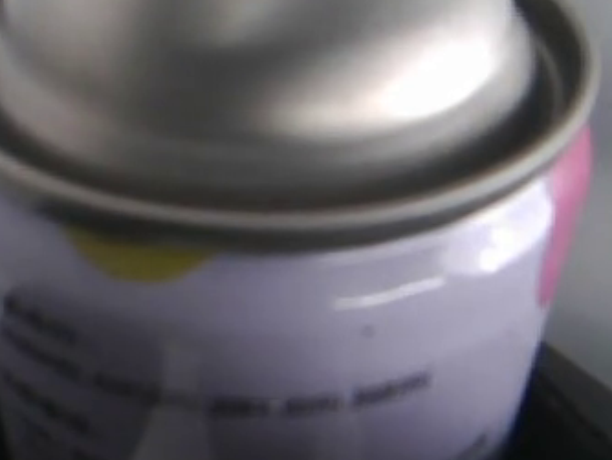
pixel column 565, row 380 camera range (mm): 106
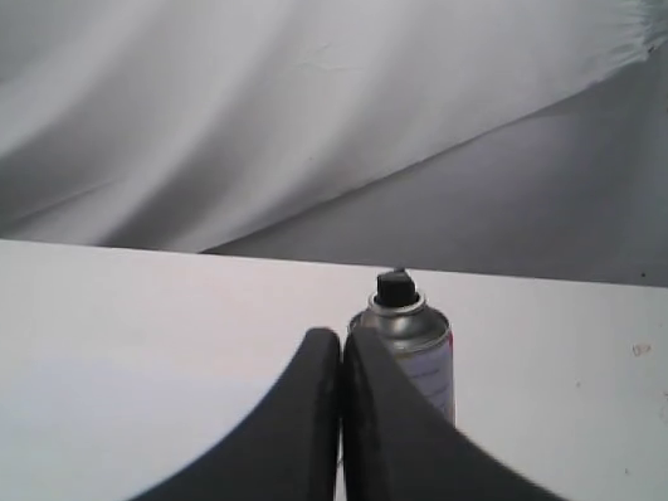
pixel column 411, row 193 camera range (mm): 987
